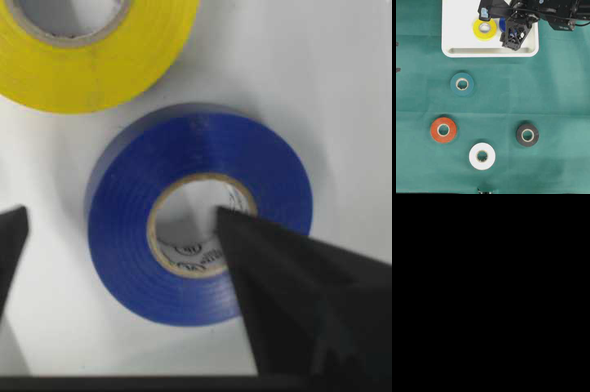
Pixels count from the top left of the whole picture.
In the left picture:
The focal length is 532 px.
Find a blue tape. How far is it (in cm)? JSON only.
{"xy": [131, 246], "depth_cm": 17.8}
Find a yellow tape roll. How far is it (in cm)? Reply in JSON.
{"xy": [66, 77], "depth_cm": 16.0}
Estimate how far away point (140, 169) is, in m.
0.170
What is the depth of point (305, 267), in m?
0.098
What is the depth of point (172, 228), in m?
0.194
